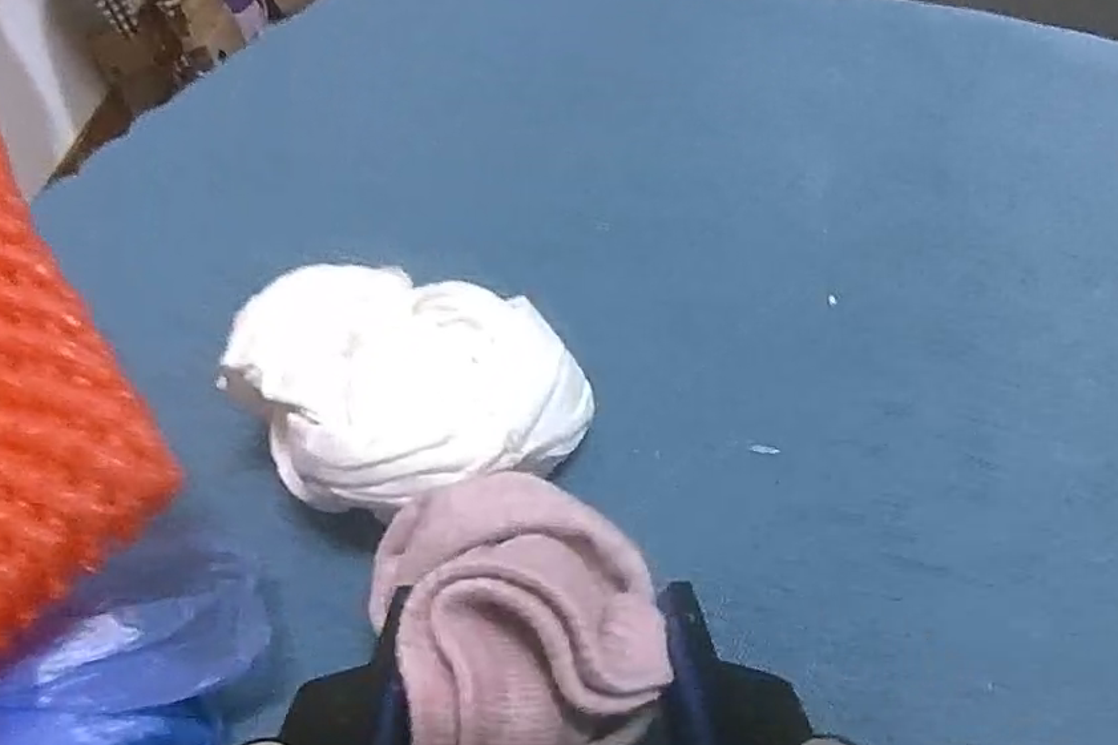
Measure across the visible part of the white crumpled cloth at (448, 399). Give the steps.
True size ≈ 7.9 cm
Edge pixels: (219, 374), (593, 416)
Size in the image = √((593 − 219)² + (416 − 374)²) = 376 px
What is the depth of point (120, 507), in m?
0.119
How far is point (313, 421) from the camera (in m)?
0.155
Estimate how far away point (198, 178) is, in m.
0.324
